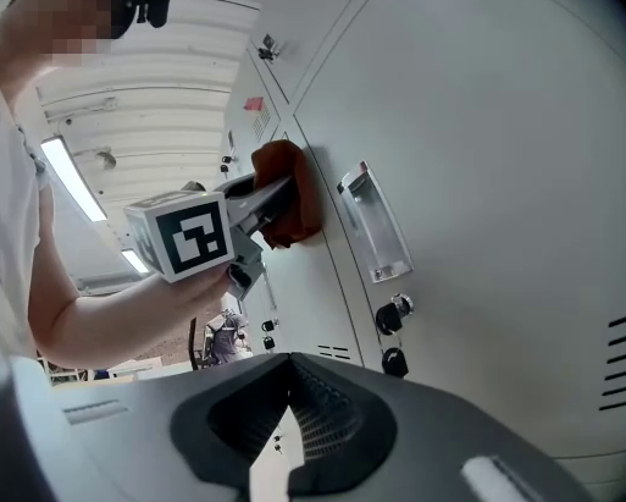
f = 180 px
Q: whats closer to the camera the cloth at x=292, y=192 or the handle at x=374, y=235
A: That's the handle.
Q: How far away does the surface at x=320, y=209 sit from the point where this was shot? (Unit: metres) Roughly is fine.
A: Approximately 0.22 metres.
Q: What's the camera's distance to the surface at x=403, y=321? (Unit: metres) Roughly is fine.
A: It's roughly 0.14 metres from the lens.
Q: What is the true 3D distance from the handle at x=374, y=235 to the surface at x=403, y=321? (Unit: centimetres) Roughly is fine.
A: Approximately 8 centimetres.
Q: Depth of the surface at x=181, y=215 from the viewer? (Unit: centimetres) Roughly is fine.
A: Close to 12 centimetres.
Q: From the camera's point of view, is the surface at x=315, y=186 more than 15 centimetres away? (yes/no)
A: Yes.
